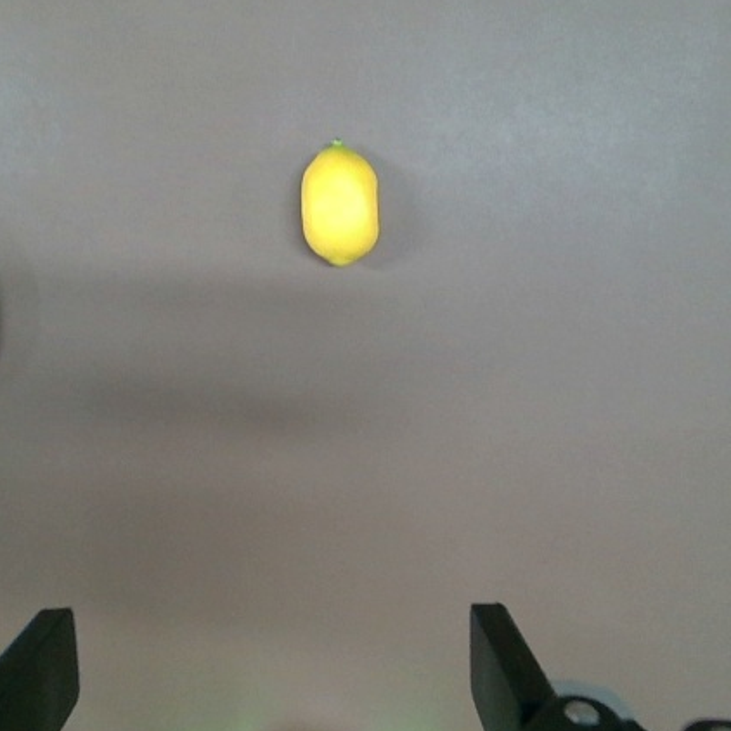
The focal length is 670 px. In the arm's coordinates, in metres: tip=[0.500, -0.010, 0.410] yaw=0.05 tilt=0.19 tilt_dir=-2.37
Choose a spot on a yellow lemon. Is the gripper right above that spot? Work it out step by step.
Yellow lemon: at (340, 181)
Where the gripper would land: (369, 325)
Offset right in the picture ~ -0.017 m
Offset up in the picture ~ 0.113 m
Picture right, in the arm's axes = (cos(yaw), sin(yaw)) = (cos(0.05), sin(0.05)) = (0.999, 0.050)
Picture up, in the arm's axes = (-sin(yaw), cos(yaw)) = (-0.050, 0.999)
Move = offset right * picture right + offset up * picture up = -0.017 * (0.999, 0.050) + 0.113 * (-0.050, 0.999) = (-0.023, 0.112) m
New position = tip + move = (0.500, -0.010) + (-0.023, 0.112) = (0.477, 0.102) m
Length of the move = sqrt((-0.023)**2 + 0.112**2) = 0.114 m
Lined up (within 0.02 m)? 0.114 >= 0.02, so no
